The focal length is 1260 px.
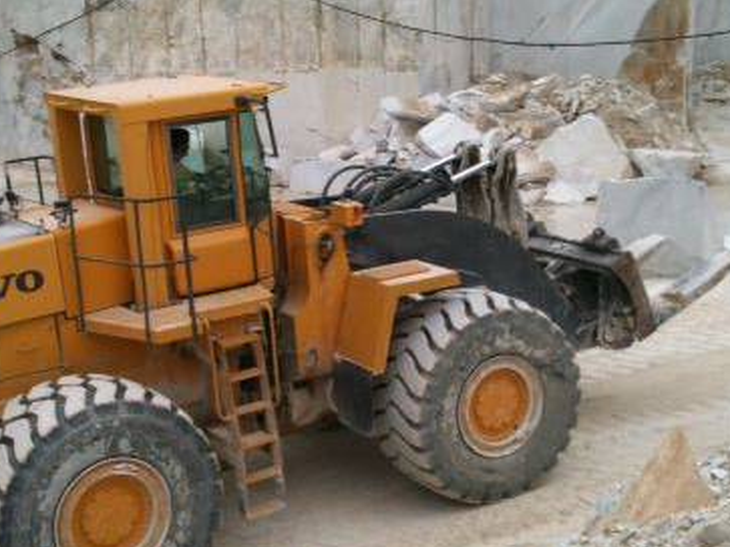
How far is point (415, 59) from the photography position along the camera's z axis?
1866 centimetres

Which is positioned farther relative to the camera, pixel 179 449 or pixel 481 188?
pixel 481 188

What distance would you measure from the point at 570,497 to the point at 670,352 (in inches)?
115

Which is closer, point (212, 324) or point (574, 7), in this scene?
point (212, 324)

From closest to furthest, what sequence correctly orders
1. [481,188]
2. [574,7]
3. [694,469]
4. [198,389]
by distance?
[694,469] < [198,389] < [481,188] < [574,7]

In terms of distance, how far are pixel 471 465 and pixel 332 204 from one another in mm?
1643

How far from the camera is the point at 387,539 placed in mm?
6639

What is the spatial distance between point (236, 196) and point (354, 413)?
54.3 inches

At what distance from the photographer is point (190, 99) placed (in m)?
6.17

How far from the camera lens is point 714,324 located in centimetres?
1017

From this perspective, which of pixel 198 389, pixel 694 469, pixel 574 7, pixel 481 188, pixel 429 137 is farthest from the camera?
pixel 574 7

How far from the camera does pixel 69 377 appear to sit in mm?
5984

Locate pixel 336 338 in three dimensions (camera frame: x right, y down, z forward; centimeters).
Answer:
(-16, 36, 694)

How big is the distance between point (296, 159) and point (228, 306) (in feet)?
39.5

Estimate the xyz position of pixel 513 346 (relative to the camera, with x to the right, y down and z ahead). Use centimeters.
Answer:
(81, 40, 693)

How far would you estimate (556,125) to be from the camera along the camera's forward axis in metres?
18.6

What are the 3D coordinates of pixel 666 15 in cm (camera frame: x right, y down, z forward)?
(477, -409, 2006)

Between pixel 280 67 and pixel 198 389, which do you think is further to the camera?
pixel 280 67

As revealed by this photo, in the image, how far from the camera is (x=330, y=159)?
1750cm

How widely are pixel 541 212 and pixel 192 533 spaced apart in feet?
35.1

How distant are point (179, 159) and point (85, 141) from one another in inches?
23.7

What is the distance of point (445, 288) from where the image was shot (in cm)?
703

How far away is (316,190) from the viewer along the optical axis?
54.8 ft
